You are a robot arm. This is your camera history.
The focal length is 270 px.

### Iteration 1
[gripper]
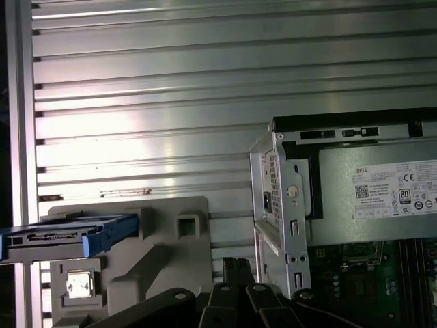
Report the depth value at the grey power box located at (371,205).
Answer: Its depth is about 21.3 centimetres.
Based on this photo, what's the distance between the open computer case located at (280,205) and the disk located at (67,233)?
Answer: It's about 17.2 centimetres.
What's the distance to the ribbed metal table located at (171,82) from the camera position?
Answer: Its depth is about 38.1 centimetres.

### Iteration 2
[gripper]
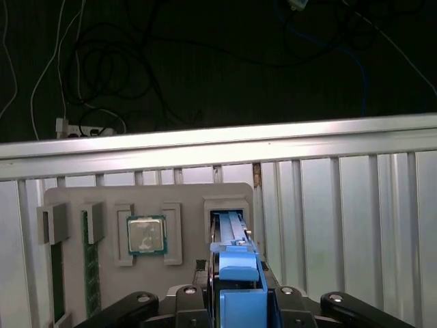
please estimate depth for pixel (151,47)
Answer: I'd say 109.2 centimetres.
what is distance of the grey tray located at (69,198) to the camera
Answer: Around 26.5 centimetres.

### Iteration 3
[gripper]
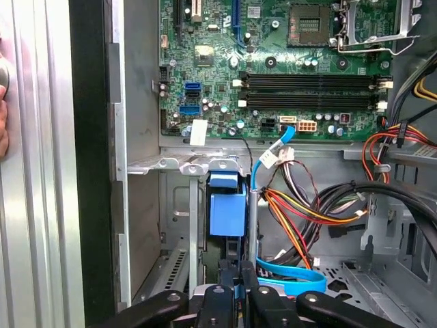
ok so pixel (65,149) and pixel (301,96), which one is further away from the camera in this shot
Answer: Pixel (65,149) lies farther out.
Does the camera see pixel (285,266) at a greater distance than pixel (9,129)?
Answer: no
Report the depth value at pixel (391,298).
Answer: Pixel (391,298) sits about 26.0 centimetres away.
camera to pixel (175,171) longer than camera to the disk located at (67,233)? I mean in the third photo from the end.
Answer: yes
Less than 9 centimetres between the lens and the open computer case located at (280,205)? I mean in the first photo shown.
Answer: no
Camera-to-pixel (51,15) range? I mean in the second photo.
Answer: Somewhere near 110.0 centimetres.
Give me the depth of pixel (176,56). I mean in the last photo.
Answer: It's 29.0 centimetres away.
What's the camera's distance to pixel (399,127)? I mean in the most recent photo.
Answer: Depth: 26.0 centimetres.
